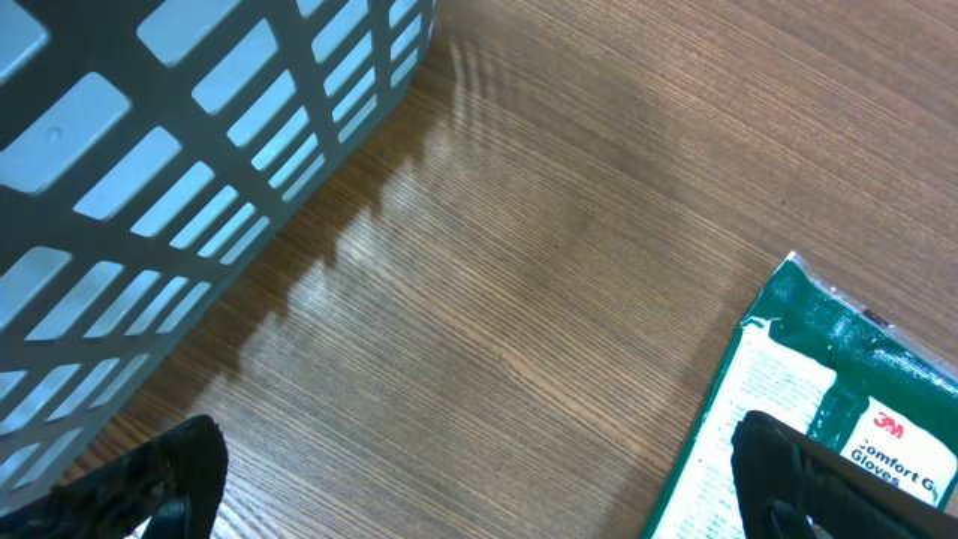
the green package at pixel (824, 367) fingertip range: 10 inches
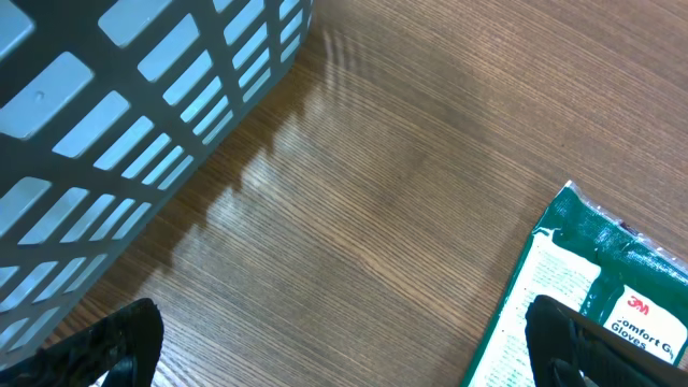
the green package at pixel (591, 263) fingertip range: 10 inches
